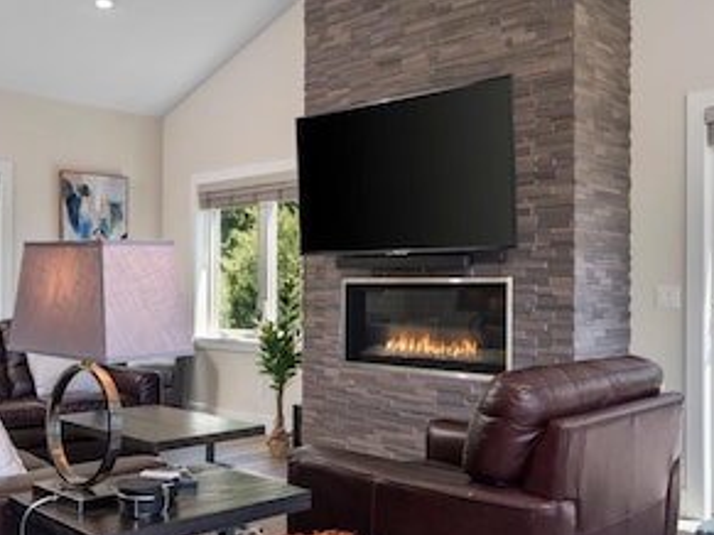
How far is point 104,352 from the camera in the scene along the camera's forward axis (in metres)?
1.83

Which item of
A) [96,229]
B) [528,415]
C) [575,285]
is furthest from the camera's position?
[96,229]

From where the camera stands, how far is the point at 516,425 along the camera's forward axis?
2233mm

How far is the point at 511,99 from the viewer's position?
4.30m

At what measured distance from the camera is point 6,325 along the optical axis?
17.8 ft

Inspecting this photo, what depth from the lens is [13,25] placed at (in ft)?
18.1

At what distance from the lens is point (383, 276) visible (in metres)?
4.93

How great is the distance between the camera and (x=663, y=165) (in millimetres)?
4401

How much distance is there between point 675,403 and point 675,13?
2.41 m

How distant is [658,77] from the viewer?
4422mm

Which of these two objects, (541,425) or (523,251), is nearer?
(541,425)

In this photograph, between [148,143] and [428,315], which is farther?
[148,143]

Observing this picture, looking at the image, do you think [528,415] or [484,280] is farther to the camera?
[484,280]

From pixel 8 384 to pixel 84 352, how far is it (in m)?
3.72

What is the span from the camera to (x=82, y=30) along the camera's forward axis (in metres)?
5.75

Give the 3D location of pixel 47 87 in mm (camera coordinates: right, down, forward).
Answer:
(-2299, -1339, 6387)

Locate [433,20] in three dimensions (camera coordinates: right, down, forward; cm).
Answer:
(40, -131, 469)

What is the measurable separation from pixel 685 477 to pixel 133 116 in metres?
4.97

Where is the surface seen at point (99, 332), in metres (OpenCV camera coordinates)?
(-0.55, 0.14, 1.85)

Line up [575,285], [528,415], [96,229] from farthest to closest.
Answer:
1. [96,229]
2. [575,285]
3. [528,415]

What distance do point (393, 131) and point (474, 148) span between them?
54 cm

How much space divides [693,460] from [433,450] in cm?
166

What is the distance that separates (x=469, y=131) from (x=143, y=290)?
2777 mm
